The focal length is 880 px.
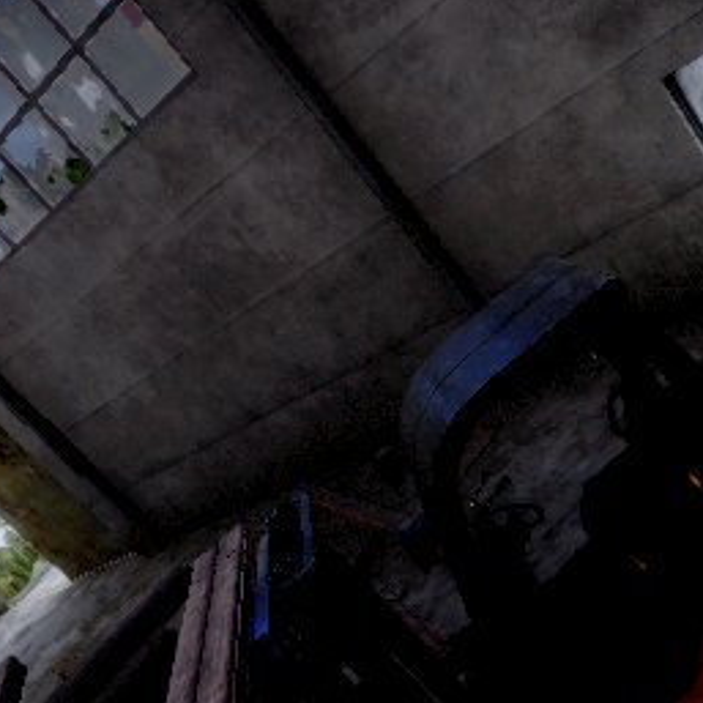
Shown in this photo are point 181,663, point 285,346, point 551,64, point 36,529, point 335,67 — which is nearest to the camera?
point 181,663

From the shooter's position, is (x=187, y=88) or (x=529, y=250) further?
(x=187, y=88)

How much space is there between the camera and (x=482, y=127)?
8412 millimetres

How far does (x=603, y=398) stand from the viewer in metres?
8.40

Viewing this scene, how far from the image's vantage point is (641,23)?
23.6ft

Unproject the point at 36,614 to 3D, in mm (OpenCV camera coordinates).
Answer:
(-5823, 5026, 17724)

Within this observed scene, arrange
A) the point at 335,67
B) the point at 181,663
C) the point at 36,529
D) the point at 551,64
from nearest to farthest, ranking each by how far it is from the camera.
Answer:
1. the point at 181,663
2. the point at 551,64
3. the point at 335,67
4. the point at 36,529

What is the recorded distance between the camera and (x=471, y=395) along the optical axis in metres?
3.84

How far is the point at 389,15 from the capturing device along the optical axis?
8224 millimetres

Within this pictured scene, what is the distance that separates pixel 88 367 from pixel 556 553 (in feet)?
28.2

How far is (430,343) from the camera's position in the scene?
10.2 m

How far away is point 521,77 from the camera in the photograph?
7.96m

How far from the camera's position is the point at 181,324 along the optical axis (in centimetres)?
1198

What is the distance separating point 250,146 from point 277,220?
875 mm

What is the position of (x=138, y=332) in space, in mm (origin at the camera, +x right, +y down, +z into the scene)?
(-2771, -247, 12463)

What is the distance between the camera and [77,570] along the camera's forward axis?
17737 millimetres

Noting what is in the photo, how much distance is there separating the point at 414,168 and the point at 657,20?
2.84 m

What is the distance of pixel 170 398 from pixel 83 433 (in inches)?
88.9

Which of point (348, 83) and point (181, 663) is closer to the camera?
point (181, 663)

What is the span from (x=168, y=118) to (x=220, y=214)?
1.17 meters

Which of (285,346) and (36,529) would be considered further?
(36,529)

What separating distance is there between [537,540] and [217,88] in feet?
18.9

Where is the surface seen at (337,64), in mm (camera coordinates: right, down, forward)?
(-70, -2799, 8761)
